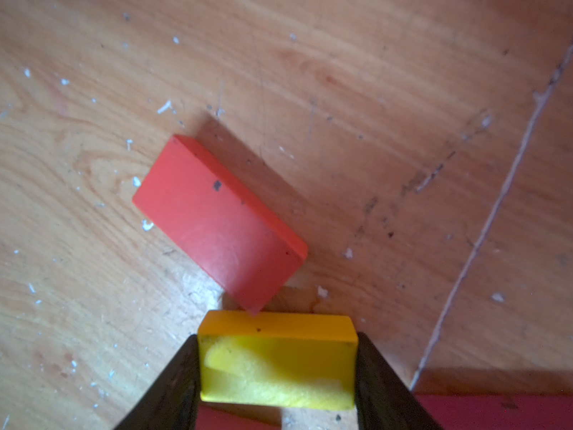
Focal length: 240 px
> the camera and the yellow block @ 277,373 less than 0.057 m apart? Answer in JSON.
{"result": false}
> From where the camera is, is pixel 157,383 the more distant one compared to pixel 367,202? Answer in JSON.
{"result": false}
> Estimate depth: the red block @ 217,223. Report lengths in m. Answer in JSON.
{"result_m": 0.088}
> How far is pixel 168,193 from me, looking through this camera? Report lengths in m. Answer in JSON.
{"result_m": 0.088}
